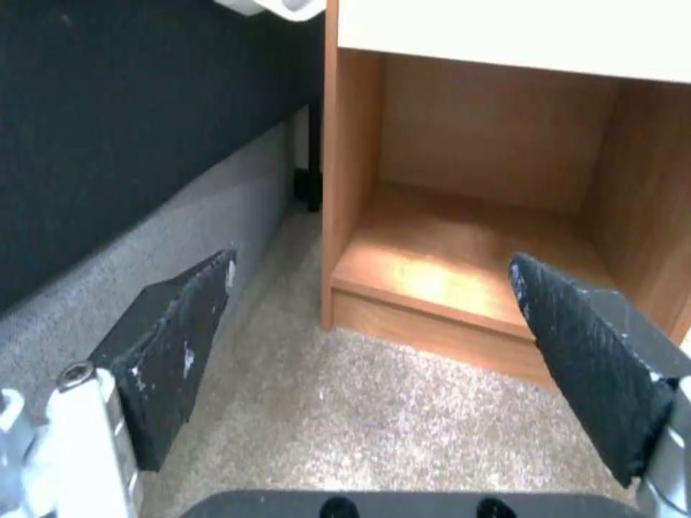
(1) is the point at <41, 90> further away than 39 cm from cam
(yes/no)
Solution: no
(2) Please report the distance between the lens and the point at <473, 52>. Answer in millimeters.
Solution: 316 mm from the camera.
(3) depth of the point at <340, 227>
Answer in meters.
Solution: Roughly 0.468 m.
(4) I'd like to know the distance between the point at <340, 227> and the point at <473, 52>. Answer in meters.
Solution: That's roughly 0.225 m.
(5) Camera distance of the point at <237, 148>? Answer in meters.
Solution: I'd say 0.395 m.
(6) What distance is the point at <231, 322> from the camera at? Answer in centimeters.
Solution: The depth is 49.3 cm.
